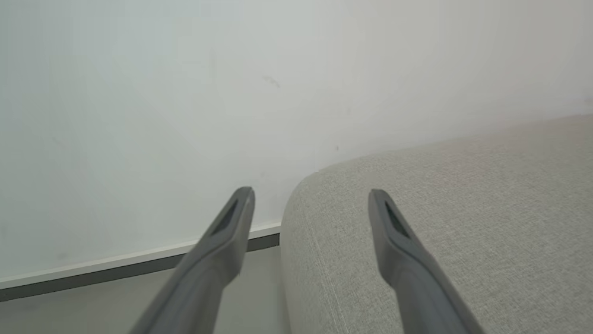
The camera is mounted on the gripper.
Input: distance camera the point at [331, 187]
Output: 39.0 cm
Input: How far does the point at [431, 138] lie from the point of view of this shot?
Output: 71.6 cm
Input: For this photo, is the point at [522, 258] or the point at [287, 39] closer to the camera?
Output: the point at [522, 258]
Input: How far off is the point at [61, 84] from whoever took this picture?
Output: 54.1 cm
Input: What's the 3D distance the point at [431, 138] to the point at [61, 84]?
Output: 78.9 cm
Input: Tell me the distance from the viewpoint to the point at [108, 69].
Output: 54.3 cm
